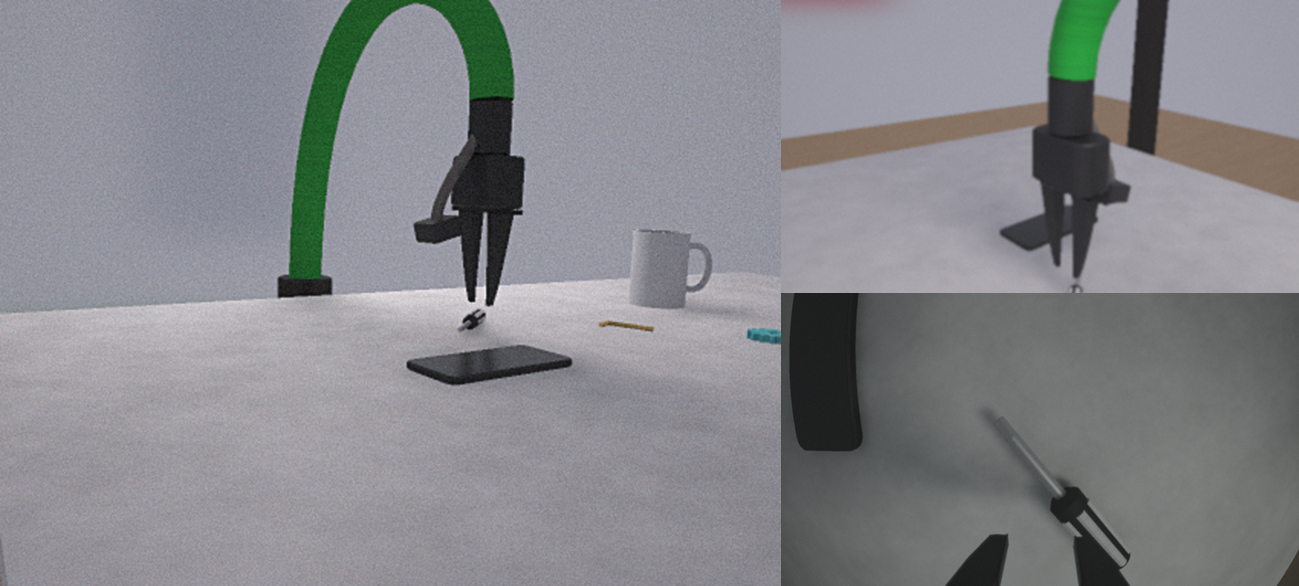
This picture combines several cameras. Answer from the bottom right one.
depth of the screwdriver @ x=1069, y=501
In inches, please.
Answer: Depth: 4.1 in.
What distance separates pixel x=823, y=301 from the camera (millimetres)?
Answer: The depth is 87 mm.
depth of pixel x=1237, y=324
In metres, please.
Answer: 0.095 m or so.
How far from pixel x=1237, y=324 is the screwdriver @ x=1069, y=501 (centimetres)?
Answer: Best guess: 14.3 cm.
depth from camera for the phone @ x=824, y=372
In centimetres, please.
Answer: Estimated at 9.9 cm.
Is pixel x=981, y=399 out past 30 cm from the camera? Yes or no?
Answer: No.
